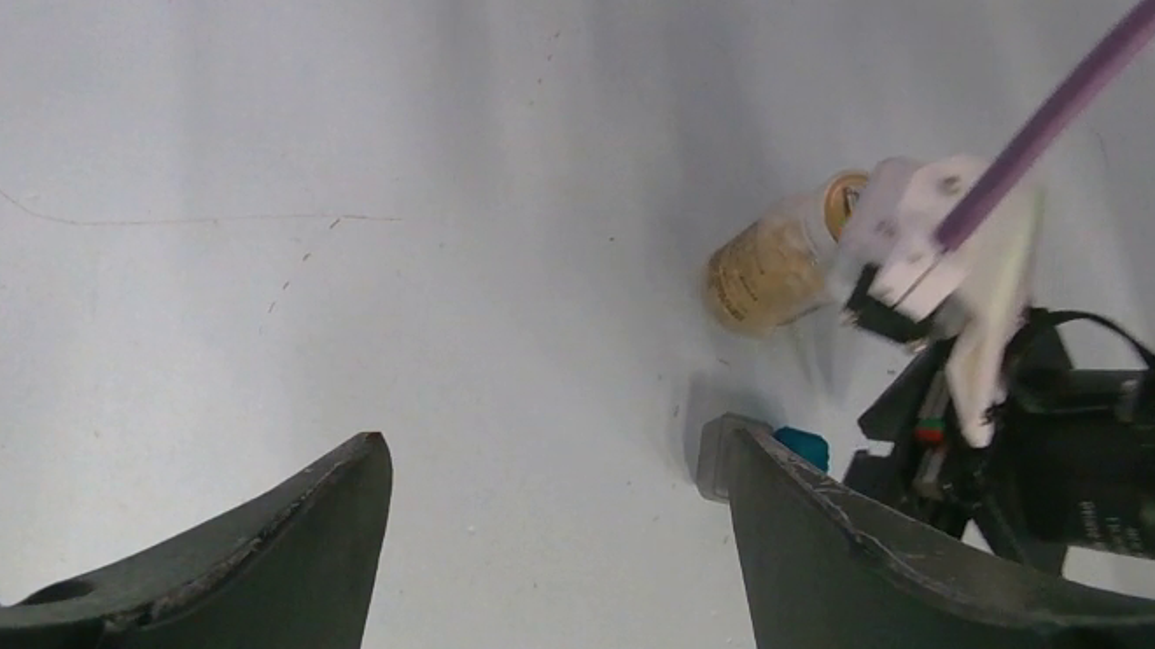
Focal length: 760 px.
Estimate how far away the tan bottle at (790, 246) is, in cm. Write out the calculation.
Actual span ≈ 4.6 cm
Endpoints: (770, 209), (821, 303)
Span in the image = √((821 − 770)² + (303 − 209)²) = 107 px
Depth = focal length × actual span / span in the image = 760 × 4.6 / 107 = 32.7 cm
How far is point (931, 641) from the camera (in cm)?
6.7
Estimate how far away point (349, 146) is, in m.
0.339
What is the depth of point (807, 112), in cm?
42.6
